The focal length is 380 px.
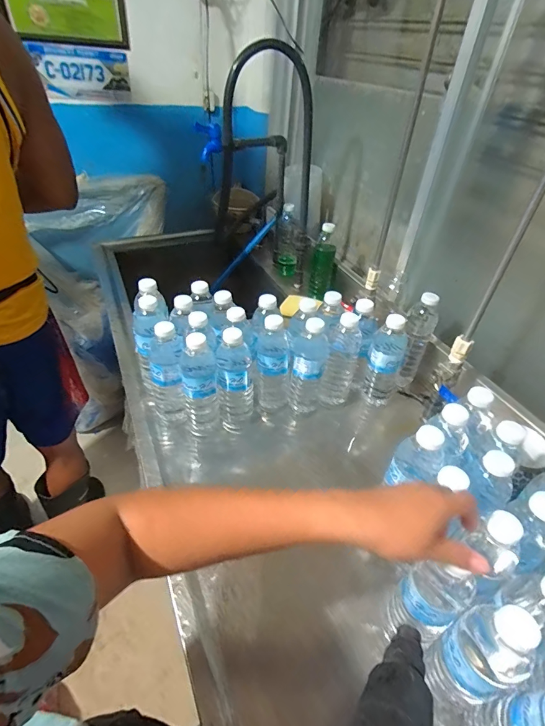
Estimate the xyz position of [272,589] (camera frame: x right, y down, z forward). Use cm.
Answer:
(0.0, 31.1, 51.9)

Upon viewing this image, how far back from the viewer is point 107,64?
1.17 metres

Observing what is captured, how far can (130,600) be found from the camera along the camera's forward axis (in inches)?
46.38

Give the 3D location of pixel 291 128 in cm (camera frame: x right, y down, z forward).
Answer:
(6.8, -83.9, 134.5)

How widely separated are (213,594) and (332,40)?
1624 mm

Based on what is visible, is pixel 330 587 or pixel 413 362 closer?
pixel 330 587

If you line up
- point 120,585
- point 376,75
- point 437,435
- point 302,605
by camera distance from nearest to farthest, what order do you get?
1. point 120,585
2. point 437,435
3. point 302,605
4. point 376,75

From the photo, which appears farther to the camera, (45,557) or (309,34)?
(309,34)

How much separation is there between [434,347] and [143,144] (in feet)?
3.89

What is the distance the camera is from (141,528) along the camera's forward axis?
1.037 feet

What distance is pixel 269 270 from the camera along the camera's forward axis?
48.49 inches

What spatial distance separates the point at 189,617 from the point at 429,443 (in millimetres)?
366

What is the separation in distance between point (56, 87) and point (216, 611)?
1.46 metres

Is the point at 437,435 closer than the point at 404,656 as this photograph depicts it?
No

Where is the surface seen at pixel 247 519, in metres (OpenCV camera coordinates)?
(-0.021, 0.131, 0.315)

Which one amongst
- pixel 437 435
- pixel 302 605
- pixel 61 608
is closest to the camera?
pixel 61 608

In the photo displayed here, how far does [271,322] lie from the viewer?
2.079ft

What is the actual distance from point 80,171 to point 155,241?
0.31 meters

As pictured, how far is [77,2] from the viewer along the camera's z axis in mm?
1126

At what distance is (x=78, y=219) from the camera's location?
133.6cm

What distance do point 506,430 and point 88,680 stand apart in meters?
1.34

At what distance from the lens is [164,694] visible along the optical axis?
1.07 metres

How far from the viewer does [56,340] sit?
0.91 meters
